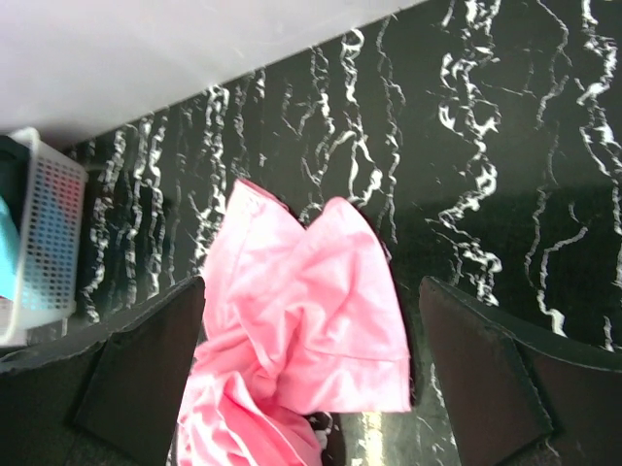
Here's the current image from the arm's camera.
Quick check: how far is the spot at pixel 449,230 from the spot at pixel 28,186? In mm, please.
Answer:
Just about 628 mm.
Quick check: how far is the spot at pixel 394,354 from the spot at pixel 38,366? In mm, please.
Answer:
Just about 315 mm.
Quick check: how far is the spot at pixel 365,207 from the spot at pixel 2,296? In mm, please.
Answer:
Just about 643 mm.
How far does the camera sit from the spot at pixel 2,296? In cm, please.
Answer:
The depth is 63.6 cm.
